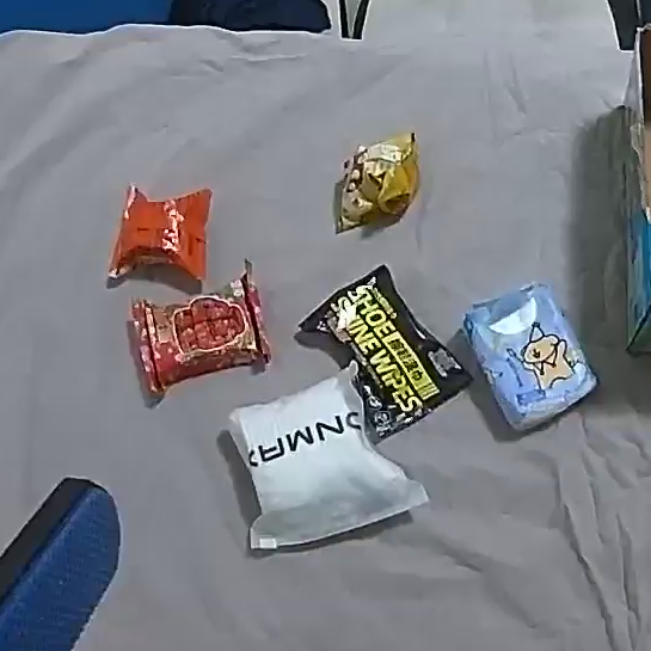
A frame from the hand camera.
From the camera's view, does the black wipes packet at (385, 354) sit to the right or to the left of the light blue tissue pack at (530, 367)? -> left
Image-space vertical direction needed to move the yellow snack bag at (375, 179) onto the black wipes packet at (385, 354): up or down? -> down
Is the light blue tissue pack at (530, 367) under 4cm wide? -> no
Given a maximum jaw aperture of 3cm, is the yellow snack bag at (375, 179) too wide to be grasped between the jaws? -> yes
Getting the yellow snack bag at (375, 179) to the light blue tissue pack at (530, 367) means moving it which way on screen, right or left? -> right
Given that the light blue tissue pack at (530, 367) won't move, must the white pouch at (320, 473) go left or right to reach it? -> right
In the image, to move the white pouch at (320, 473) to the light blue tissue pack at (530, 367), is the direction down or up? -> up
